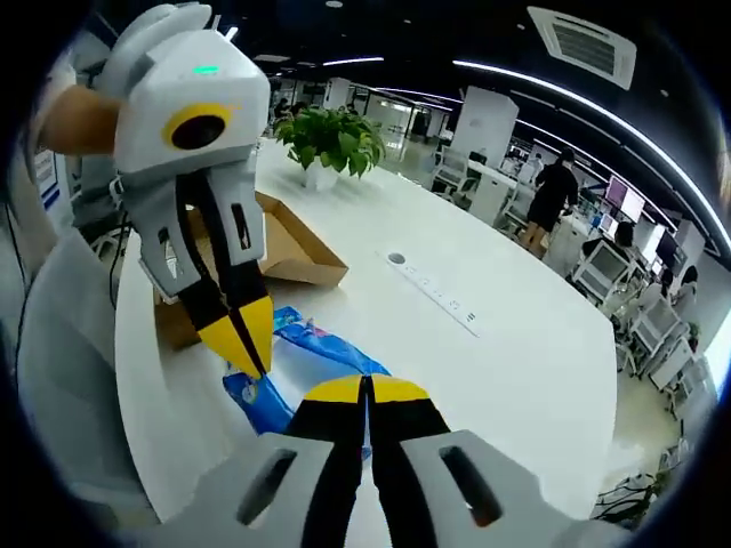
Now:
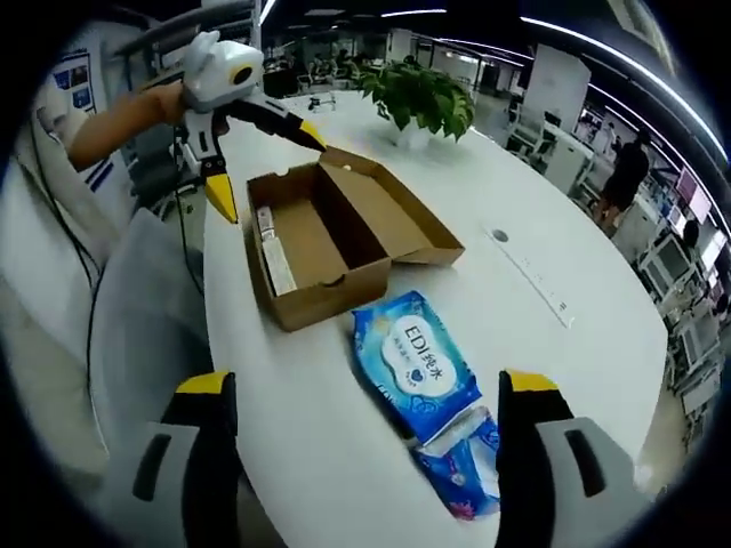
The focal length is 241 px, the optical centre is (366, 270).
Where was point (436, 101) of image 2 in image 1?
[339, 139]
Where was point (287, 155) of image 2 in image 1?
hidden
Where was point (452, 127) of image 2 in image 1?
[357, 165]
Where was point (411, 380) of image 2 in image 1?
hidden
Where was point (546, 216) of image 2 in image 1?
[454, 238]
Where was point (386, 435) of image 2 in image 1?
hidden
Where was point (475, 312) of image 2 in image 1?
[363, 329]
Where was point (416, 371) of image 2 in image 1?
hidden
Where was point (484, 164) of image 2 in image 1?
[392, 199]
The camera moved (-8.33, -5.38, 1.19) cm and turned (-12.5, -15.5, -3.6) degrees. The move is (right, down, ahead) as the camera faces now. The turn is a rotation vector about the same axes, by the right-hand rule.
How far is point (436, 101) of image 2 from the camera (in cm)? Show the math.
Match in image 1: (339, 139)
Lens distortion: too large to triangulate
Depth by eye: about 52.6 cm
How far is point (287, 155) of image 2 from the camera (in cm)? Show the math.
Match in image 1: hidden, so can't triangulate
Depth by eye: about 66.2 cm
